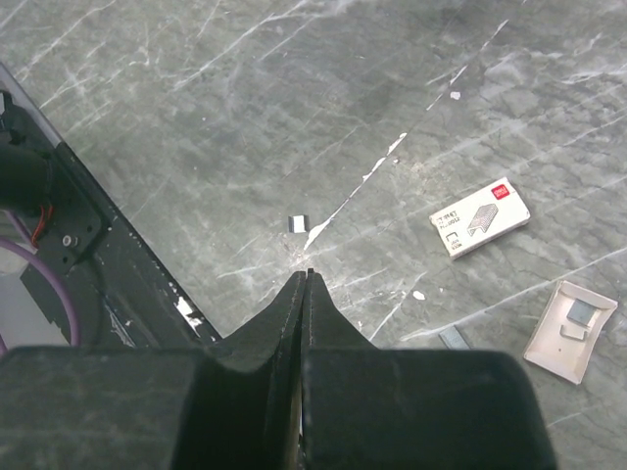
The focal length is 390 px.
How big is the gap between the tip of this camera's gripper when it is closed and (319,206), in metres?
0.15

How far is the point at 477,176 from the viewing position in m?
0.26

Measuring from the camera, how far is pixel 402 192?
27.5cm

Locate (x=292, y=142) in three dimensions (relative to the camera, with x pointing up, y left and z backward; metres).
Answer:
(0.072, 0.022, -0.307)

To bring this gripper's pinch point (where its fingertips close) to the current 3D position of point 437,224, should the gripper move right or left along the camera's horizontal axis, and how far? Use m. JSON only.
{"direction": "right", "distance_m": 0.080}

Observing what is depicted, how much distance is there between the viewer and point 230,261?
1.031ft

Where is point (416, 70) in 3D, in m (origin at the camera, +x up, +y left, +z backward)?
(0.119, -0.070, -0.281)

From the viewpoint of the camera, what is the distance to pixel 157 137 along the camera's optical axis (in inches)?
13.91

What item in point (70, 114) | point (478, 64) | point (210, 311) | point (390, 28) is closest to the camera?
point (478, 64)

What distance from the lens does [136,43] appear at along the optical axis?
0.38 metres

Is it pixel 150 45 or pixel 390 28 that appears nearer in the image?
pixel 390 28

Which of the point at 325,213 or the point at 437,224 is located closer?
the point at 437,224

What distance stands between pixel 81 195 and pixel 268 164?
19.3 centimetres

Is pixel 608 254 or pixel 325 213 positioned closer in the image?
pixel 608 254

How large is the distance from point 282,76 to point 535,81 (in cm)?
18.7

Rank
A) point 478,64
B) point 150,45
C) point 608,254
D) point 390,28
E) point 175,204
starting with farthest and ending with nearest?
point 150,45 > point 175,204 > point 390,28 > point 478,64 > point 608,254

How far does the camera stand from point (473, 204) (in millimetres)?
242

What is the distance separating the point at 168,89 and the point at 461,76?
10.07 inches

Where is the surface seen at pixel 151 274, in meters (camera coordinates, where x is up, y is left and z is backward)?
(-0.037, 0.149, -0.337)

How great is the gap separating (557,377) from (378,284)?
12.3 cm

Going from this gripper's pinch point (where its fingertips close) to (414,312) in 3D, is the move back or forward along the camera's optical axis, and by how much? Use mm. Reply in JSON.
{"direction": "forward", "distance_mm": 114}

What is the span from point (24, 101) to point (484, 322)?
50.8 cm

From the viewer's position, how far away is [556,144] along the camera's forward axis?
9.68 inches

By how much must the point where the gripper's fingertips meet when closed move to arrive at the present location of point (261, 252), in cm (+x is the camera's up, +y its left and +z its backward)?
(0.3, 4.2, -15.7)

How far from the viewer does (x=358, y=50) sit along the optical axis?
29.8 centimetres

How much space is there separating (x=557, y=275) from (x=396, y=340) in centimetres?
11.0

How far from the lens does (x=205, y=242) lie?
0.32 m
